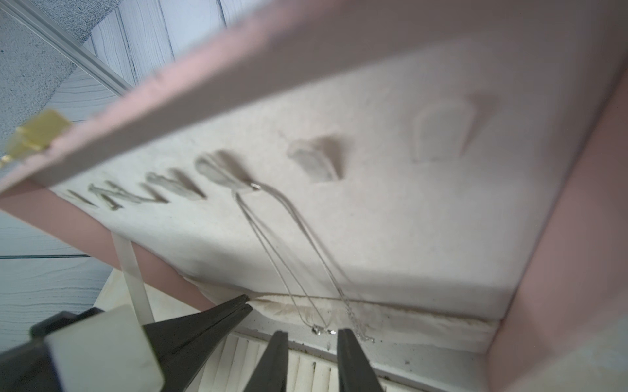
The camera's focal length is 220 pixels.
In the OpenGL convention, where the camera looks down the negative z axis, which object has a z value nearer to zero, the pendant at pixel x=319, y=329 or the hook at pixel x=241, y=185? The hook.
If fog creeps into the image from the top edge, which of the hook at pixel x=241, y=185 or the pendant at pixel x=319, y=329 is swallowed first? The hook.
